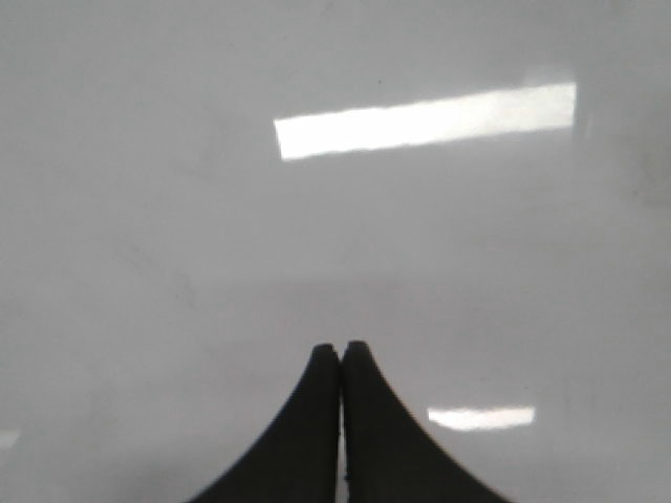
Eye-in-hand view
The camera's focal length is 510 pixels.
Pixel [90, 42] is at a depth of 23.0 centimetres.
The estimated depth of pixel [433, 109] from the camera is 20.8 centimetres.
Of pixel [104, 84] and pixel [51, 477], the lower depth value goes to pixel [51, 477].
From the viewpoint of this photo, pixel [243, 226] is 20.2 centimetres away.
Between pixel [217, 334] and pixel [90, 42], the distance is 14.4 centimetres.
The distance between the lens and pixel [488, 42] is 21.3 centimetres.
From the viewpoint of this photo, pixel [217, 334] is 19.3 centimetres away.
